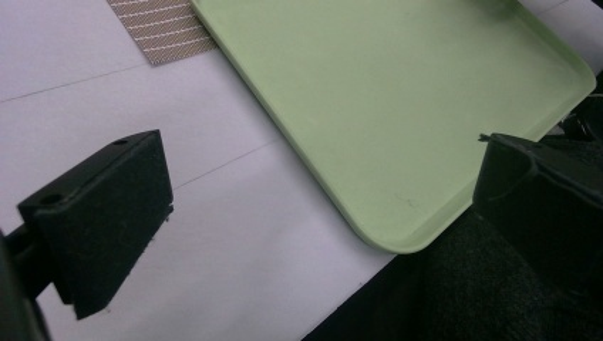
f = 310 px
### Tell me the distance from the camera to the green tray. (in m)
The distance between the camera and the green tray comes out to 0.250 m.

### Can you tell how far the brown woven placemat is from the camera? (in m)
The distance from the camera to the brown woven placemat is 0.225 m.

